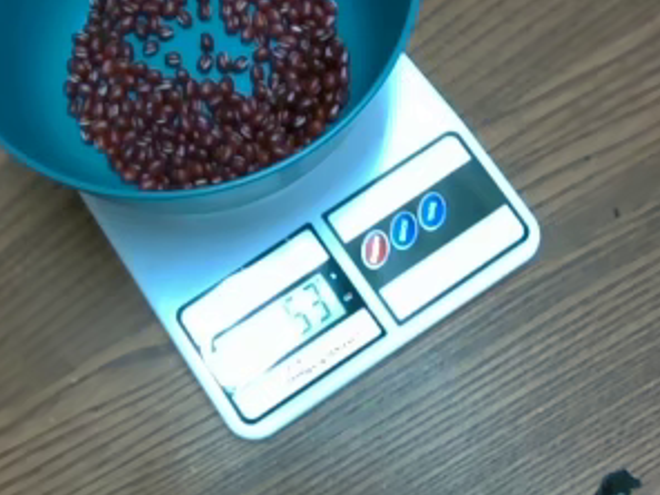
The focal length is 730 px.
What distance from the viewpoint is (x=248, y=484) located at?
0.962ft

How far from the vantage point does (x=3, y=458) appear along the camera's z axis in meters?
0.29

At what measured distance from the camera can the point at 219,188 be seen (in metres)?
0.22

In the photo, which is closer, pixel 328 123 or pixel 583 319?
pixel 328 123

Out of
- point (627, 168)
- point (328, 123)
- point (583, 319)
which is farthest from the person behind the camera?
point (627, 168)

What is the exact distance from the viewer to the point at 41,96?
283 millimetres

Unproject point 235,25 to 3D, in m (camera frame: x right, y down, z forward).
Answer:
(-0.041, -0.094, 0.307)

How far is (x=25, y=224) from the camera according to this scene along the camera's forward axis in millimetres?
325

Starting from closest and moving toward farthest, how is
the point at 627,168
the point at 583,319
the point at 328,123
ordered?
the point at 328,123 → the point at 583,319 → the point at 627,168

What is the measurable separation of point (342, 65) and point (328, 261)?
0.263 feet

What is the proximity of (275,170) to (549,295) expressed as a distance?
0.15 m

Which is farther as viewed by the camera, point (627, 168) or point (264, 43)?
point (627, 168)

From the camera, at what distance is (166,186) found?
281mm

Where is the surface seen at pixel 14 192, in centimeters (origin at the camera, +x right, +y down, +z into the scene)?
(-15.0, -2.6, 32.9)

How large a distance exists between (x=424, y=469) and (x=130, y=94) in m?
0.20

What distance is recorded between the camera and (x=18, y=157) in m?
0.22

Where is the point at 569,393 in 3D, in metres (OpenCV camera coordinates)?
(0.097, 0.060, 0.307)

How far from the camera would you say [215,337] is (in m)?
0.29

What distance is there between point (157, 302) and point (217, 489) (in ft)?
0.27

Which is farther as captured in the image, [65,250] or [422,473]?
[65,250]

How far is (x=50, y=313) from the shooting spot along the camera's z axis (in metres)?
0.31

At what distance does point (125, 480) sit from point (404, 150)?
0.18m

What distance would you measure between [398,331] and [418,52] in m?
0.14
